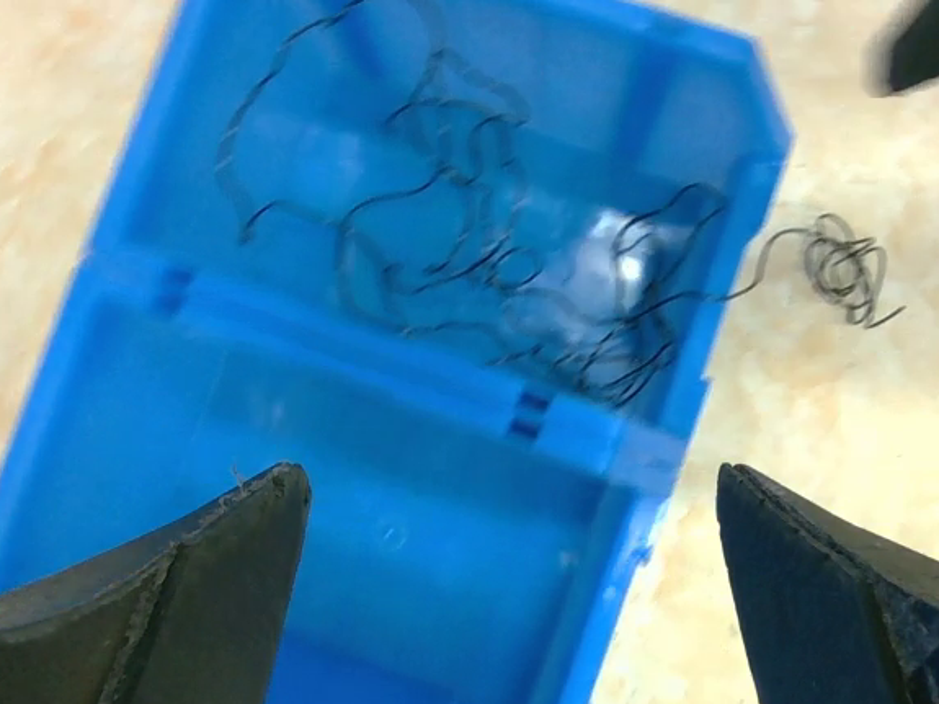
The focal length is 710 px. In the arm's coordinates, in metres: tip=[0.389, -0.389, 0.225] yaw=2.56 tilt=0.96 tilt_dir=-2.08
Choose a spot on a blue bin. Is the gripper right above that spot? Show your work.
Blue bin: at (394, 425)
Going straight down, the gripper lands at: (551, 467)
Offset right in the picture: about -0.079 m
Offset up in the picture: about 0.021 m
Picture right, in the arm's axes = (cos(yaw), sin(yaw)) = (cos(2.56), sin(2.56)) = (-0.836, 0.549)
Picture up, in the arm's axes = (-sin(yaw), cos(yaw)) = (-0.549, -0.836)
Move = offset right * picture right + offset up * picture up = -0.079 * (-0.836, 0.549) + 0.021 * (-0.549, -0.836) = (0.055, -0.061) m
New position = tip + move = (0.389, -0.389) + (0.055, -0.061) = (0.444, -0.450) m
Distance to move = sqrt(0.055^2 + (-0.061)^2) = 0.082 m
Lined up (within 0.02 m)? 0.082 >= 0.02, so no
